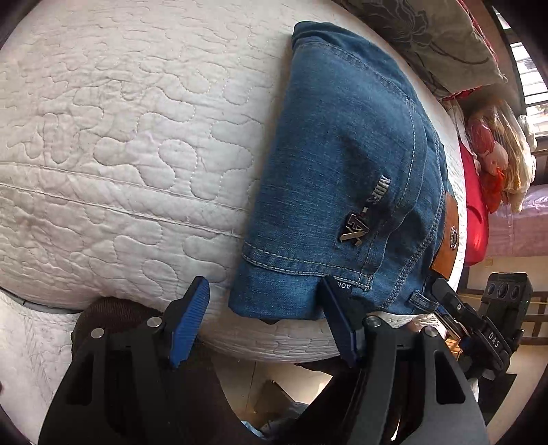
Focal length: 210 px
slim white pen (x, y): not in the image
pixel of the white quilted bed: (x=113, y=143)
